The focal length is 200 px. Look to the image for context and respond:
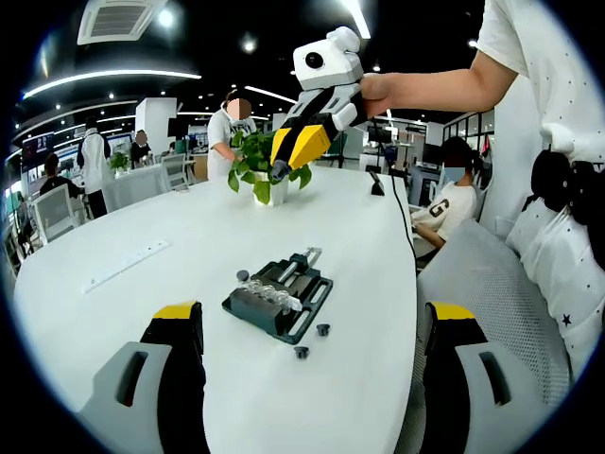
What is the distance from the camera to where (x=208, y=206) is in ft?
2.41

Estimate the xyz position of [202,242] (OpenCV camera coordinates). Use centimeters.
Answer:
(-28.3, 6.1, 46.8)

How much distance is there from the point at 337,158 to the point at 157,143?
16.777ft

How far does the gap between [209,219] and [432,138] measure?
6.62 m

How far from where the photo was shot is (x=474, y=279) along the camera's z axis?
0.727ft

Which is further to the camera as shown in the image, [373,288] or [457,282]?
[373,288]

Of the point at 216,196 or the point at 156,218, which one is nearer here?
the point at 156,218

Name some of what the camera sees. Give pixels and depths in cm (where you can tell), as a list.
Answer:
- vise (279, 297): 25.2 cm
- grey chair (492, 284)
- potted plant (255, 160): 66.9 cm

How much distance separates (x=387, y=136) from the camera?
412.3 cm

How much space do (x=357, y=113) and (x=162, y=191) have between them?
3.754 ft

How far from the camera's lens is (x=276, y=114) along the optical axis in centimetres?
568.3

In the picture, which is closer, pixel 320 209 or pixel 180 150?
pixel 320 209

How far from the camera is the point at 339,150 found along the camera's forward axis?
1.98 m

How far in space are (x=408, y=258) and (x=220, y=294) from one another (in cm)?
41.9

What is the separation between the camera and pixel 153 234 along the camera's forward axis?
48.0 centimetres

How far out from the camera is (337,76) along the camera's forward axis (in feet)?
0.64

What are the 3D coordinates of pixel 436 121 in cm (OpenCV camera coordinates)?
(400.0, -312.0, 490.4)

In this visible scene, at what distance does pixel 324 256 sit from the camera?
1.459ft
